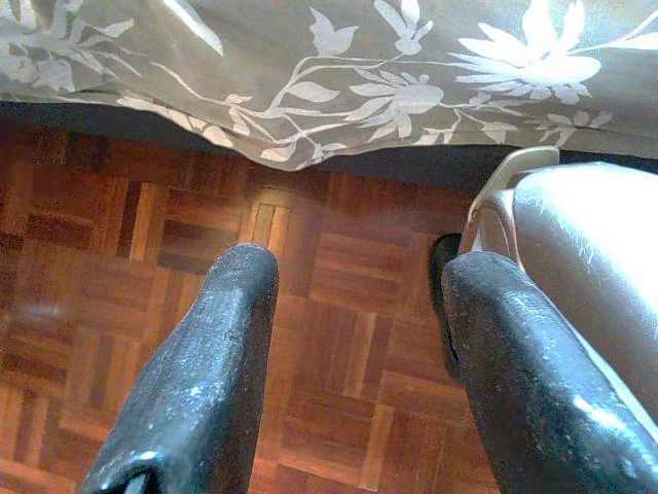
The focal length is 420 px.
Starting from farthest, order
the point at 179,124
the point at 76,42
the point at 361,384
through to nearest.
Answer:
the point at 361,384
the point at 179,124
the point at 76,42

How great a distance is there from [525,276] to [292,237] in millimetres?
568

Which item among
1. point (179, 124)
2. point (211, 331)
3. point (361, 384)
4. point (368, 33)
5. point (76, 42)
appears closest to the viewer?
point (211, 331)

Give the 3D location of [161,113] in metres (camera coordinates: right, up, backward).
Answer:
(-0.152, 0.120, -0.374)

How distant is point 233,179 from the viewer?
660 mm

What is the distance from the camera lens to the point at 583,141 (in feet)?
1.027

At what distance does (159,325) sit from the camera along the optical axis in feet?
2.262

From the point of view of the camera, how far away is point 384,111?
1.045ft

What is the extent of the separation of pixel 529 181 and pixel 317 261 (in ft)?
1.476

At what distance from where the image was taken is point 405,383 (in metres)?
0.621

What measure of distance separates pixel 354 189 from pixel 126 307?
43.4cm

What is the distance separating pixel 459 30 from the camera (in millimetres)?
206

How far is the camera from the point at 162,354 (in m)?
0.062

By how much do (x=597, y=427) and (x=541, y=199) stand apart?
14.9 centimetres

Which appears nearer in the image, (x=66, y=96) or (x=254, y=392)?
(x=254, y=392)

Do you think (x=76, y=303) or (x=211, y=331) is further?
(x=76, y=303)

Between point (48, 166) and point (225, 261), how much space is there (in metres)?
0.807

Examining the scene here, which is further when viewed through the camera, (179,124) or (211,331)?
(179,124)

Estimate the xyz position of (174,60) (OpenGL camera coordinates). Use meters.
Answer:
(-0.102, 0.123, -0.272)

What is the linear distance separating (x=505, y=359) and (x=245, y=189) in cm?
62.0

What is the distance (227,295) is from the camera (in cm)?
7.2

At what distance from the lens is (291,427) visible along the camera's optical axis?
65.3 centimetres

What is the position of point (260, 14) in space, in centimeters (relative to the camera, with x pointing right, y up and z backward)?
(-3.7, 12.5, -22.3)
